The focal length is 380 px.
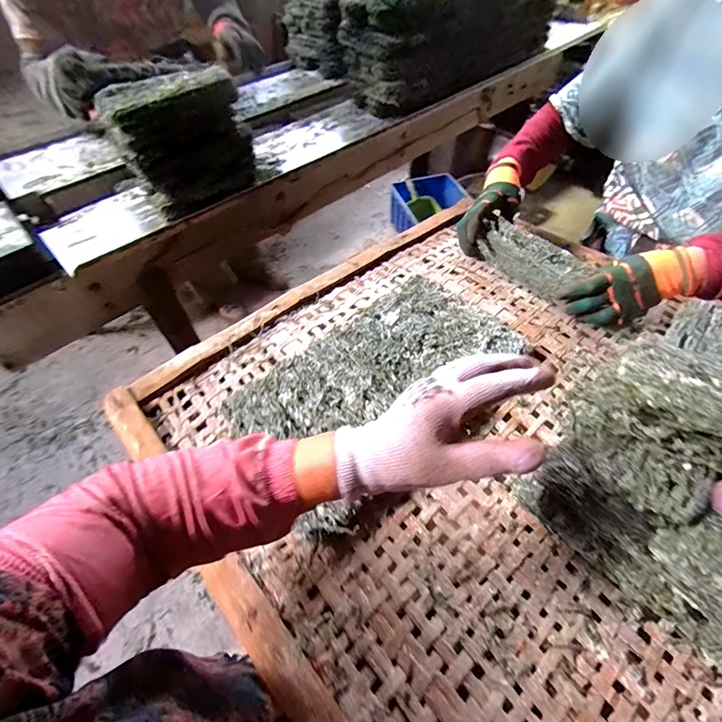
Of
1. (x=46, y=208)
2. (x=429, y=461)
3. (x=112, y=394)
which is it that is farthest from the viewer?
(x=46, y=208)

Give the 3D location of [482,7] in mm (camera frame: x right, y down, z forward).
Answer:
(330, -959, 1028)

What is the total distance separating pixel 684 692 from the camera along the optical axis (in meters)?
0.321

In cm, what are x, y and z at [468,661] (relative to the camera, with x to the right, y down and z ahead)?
(9.7, 27.1, 34.2)

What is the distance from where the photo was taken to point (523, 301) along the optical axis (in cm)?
60.5

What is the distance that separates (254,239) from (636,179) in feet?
2.959

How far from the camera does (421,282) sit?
24.23 inches

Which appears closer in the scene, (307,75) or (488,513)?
(488,513)

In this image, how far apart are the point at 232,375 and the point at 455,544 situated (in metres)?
0.362

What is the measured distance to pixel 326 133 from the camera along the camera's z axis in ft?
3.437

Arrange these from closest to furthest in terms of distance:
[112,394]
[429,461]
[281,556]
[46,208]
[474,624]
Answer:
[429,461], [474,624], [281,556], [112,394], [46,208]

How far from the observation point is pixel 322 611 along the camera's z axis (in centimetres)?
36.2

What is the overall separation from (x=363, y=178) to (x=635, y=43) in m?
0.803

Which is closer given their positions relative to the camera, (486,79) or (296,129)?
(296,129)

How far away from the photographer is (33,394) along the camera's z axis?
1.667 meters

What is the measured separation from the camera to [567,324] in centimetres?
57.6

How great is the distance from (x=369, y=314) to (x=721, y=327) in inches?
15.22

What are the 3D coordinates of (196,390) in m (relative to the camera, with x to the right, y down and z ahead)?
(-0.229, 0.041, 0.528)

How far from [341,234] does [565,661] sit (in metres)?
2.453

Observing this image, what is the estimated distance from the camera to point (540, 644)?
0.344 meters

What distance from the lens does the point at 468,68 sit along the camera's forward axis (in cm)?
115.3

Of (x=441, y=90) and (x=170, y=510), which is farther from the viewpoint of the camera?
(x=441, y=90)

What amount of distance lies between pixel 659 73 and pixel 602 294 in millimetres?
405
